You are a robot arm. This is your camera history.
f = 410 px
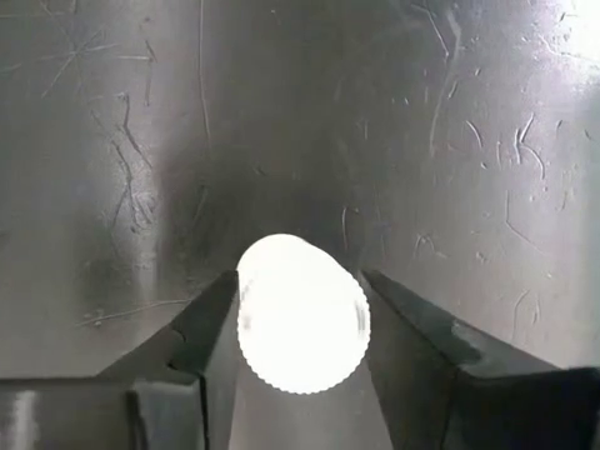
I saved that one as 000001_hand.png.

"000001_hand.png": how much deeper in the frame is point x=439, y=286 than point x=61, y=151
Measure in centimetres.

about 3.4 cm

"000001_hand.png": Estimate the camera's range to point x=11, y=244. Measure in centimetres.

about 13.4 cm

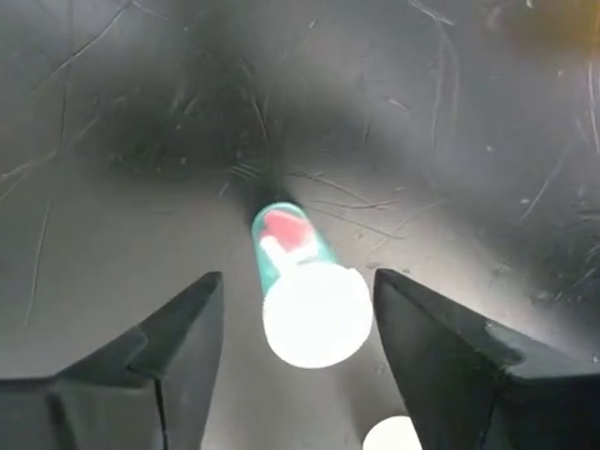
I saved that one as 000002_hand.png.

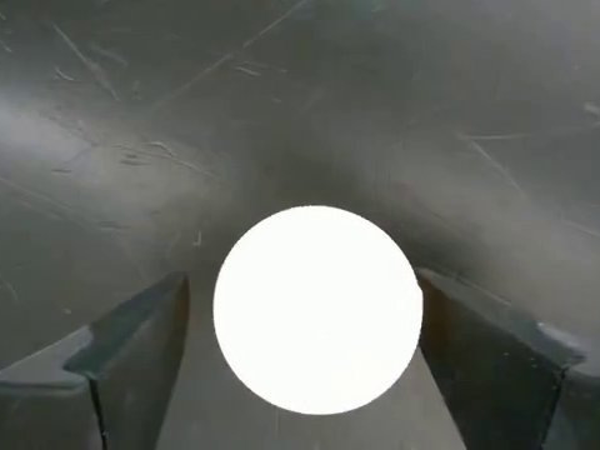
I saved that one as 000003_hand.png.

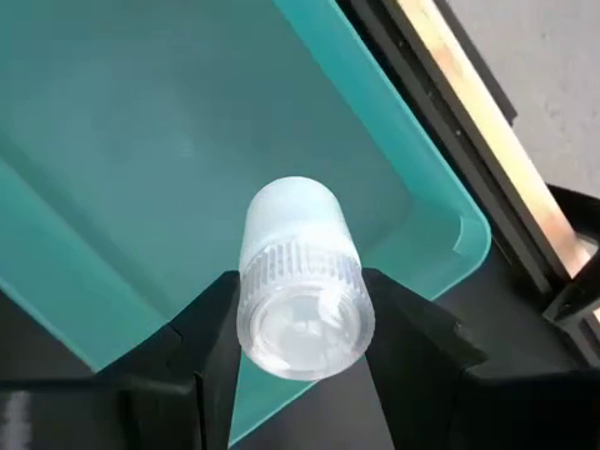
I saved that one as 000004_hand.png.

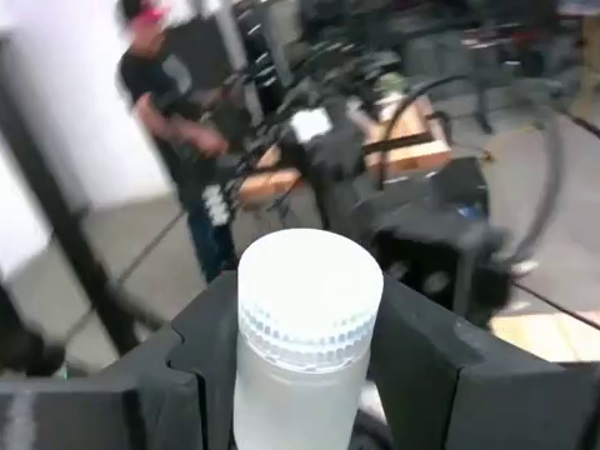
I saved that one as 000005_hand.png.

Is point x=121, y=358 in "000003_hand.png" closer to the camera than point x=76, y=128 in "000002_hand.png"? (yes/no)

yes

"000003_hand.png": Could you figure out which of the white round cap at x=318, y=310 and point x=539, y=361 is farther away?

the white round cap at x=318, y=310

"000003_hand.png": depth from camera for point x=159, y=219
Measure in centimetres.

about 16.1 cm

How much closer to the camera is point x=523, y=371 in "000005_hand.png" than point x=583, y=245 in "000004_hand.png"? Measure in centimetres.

21.9 cm

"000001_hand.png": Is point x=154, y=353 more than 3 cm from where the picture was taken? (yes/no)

yes

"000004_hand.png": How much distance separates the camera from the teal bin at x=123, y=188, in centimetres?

about 23.3 cm

